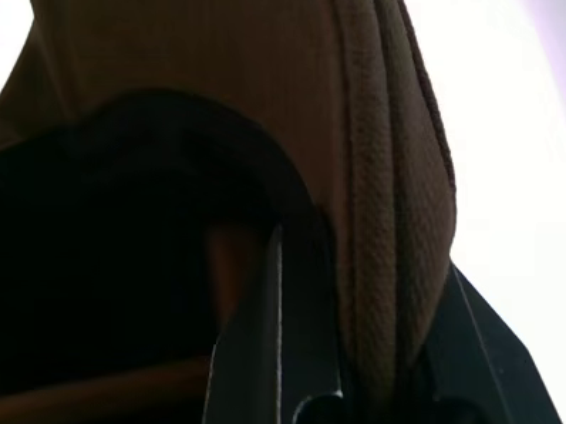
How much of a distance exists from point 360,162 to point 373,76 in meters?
0.01

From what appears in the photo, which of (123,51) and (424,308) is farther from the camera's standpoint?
(123,51)

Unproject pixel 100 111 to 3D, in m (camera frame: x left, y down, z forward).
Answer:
(0.046, -0.025, 0.137)

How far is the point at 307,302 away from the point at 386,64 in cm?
2.9

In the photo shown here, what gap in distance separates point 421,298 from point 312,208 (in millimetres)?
29

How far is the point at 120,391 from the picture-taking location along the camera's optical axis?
0.09m

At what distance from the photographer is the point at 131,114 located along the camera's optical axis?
0.13 m

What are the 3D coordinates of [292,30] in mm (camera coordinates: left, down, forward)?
(-1, -26, 81)

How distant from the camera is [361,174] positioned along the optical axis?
0.202ft

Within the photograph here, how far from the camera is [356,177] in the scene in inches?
2.44

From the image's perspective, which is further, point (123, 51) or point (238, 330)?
point (123, 51)

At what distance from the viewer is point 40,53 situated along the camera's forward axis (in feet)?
0.46

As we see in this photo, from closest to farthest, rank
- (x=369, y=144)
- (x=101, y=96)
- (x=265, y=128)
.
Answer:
1. (x=369, y=144)
2. (x=265, y=128)
3. (x=101, y=96)

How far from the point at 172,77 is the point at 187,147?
1.6cm

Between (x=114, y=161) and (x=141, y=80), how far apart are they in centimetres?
2.3

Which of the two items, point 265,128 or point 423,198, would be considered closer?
point 423,198

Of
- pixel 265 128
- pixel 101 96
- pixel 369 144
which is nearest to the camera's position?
pixel 369 144

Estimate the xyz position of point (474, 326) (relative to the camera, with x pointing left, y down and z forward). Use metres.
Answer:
(-0.020, 0.012, 0.062)

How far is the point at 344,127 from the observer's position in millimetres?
63

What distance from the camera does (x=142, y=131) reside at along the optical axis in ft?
0.43

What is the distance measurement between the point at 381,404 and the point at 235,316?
0.061 ft

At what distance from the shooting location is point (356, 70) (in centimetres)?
6.4

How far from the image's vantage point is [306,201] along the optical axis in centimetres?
9.1
